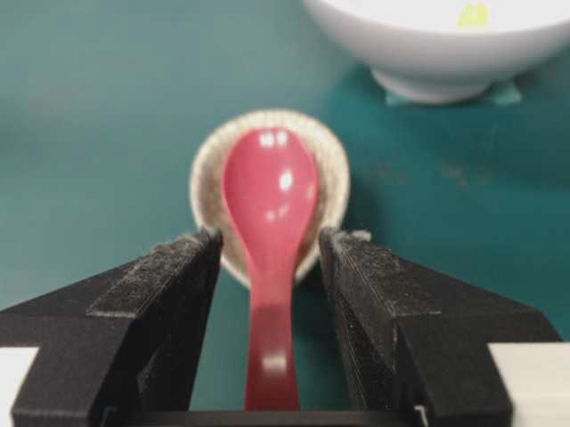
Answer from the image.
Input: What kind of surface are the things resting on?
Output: A plain teal-green surface
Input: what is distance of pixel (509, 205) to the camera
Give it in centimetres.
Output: 24.4
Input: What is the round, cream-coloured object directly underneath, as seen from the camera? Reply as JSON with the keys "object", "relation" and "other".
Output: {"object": "round cream-coloured object", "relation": "under", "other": "pink spoon"}
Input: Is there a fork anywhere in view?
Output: No, there isn't one.
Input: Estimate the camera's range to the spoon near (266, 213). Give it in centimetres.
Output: 21.1
